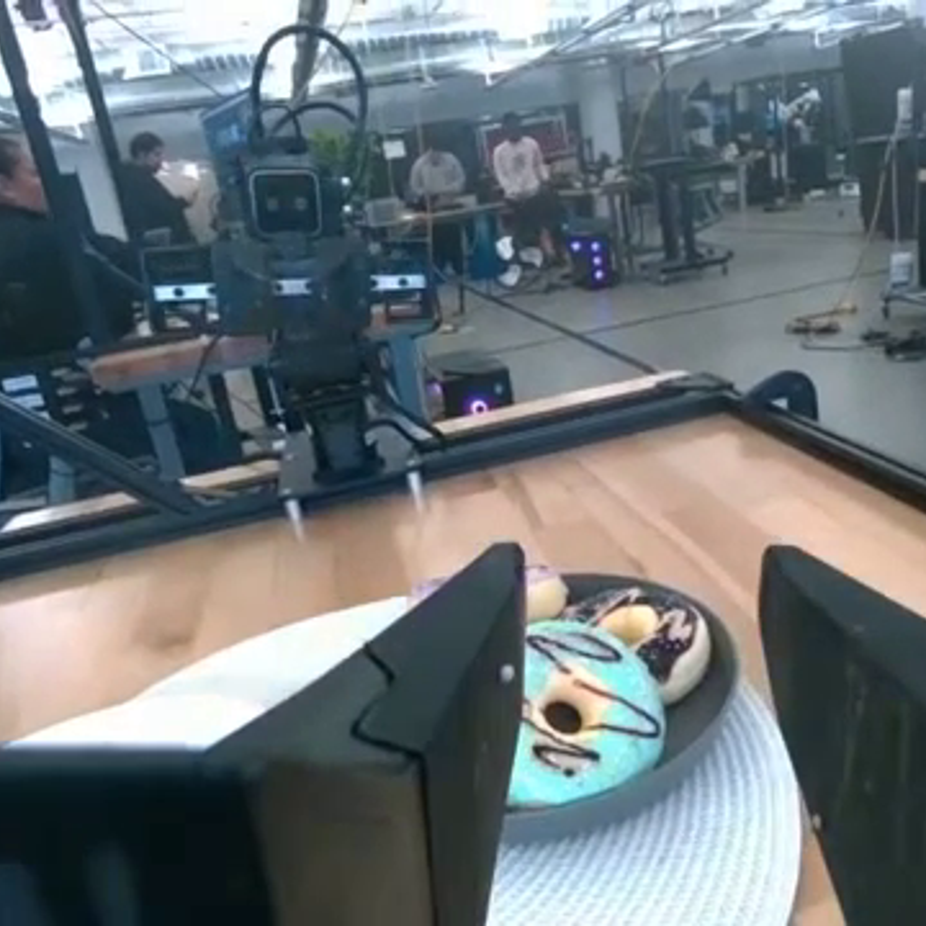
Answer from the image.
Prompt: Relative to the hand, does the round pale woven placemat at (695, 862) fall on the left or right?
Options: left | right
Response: right

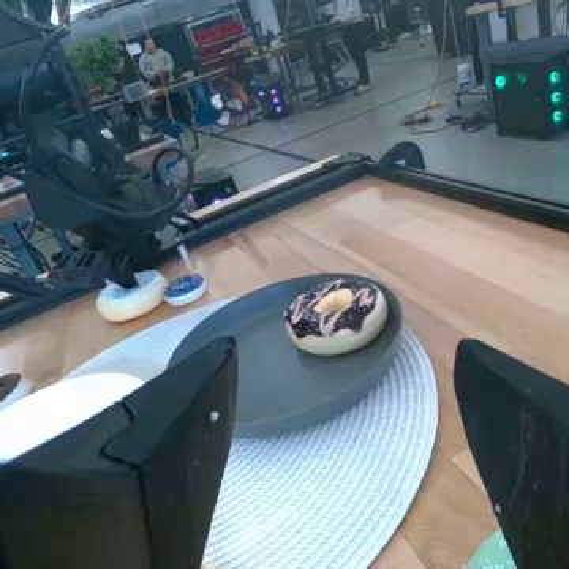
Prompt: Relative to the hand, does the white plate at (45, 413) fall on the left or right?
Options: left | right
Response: left

